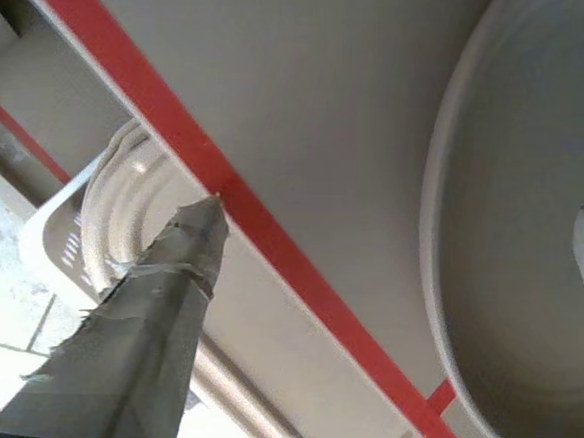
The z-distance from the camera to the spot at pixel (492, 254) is 16.5 cm.
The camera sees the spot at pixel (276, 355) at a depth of 26.1 cm.
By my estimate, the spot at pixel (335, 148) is 14.6 cm from the camera.
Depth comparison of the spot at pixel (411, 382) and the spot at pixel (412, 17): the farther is the spot at pixel (411, 382).
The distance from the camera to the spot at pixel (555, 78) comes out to 16.2 cm.
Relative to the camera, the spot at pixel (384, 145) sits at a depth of 15.0 cm.
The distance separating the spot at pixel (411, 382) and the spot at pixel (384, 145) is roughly 8.1 cm.
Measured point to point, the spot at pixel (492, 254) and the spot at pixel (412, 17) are 7.9 cm apart.
